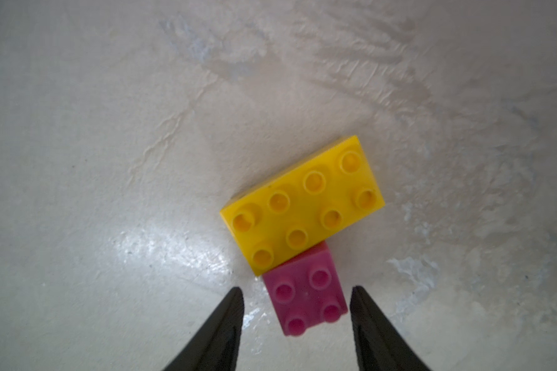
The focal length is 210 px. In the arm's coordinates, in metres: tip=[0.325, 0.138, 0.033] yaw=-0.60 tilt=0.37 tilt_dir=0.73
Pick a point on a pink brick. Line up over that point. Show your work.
Pink brick: at (306, 297)
Spot straight below the gripper: (298, 301)
Offset right in the image ~ 0.004 m
Offset up in the image ~ 0.001 m
Image right, in the arm's axes = (cos(yaw), sin(yaw)) = (cos(-0.60), sin(-0.60)) = (0.825, -0.565)
Image up, in the arm's axes = (-sin(yaw), cos(yaw)) = (0.565, 0.825)
Move = offset right * image right + offset up * image up = 0.004 * (0.825, -0.565) + 0.001 * (0.565, 0.825) = (0.004, -0.001) m
Target = tip + move = (0.325, 0.138) + (0.004, -0.001) = (0.329, 0.137) m
Distance to move = sqrt(0.004**2 + (-0.001)**2) = 0.004 m
Already lined up (within 0.02 m)? 0.004 < 0.02, so yes
